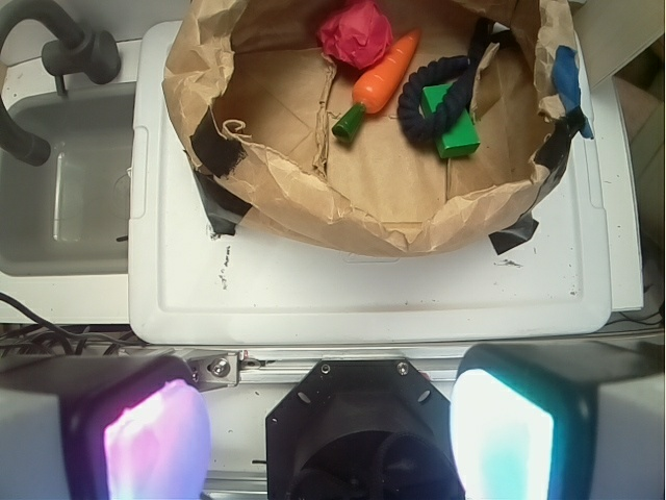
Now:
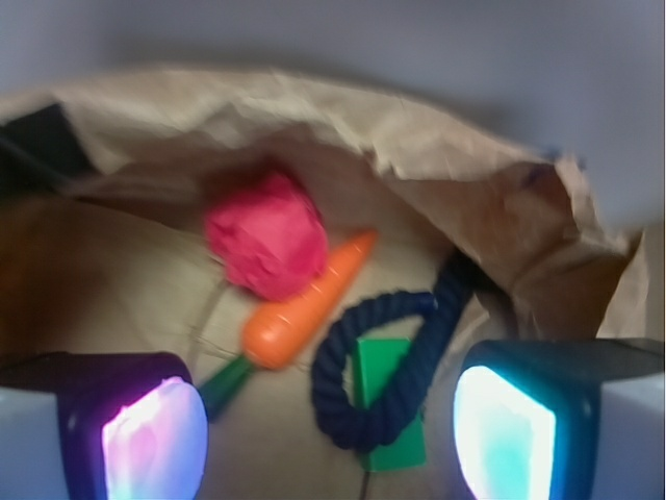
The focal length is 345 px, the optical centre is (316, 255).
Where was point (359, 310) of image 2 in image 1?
[419, 73]
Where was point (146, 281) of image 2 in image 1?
[289, 88]
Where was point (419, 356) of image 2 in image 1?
[461, 83]
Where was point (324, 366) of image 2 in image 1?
[404, 103]
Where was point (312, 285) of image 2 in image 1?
[389, 59]
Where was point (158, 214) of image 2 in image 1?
[286, 50]
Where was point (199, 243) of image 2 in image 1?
[314, 60]
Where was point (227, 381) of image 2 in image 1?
[351, 115]
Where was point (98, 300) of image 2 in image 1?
[266, 103]
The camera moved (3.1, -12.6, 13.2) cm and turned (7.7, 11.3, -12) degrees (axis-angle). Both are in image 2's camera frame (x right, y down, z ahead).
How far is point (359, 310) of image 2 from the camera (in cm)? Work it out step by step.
In image 1: (419, 73)
Lens distortion: small
Corrected for the turn = (419, 73) rotated by (-7.7, -11.3, 12) degrees = (372, 151)
Shift in y = 151 − 310 = -159 px
Pixels from centre = 151 − 255 = -104 px
Depth = (focal length × move down − pixels from centre × move ahead) ÷ shift = (345 × (-12.6) − (-104) × 13.2) ÷ (-159) = (-4347 − (-1372.8)) ÷ (-159) = -2974.2 ÷ (-159) = 18.7 cm
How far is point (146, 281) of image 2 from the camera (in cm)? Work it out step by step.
In image 1: (289, 88)
Lens distortion: small
Corrected for the turn = (289, 88) rotated by (-7.7, -11.3, 12) degrees = (253, 130)
Shift in y = 130 − 281 = -151 px
Pixels from centre = 130 − 255 = -125 px
Depth = (focal length × move down − pixels from centre × move ahead) ÷ shift = (345 × (-12.6) − (-125) × 13.2) ÷ (-151) = (-4347 − (-1650)) ÷ (-151) = -2697 ÷ (-151) = 17.9 cm
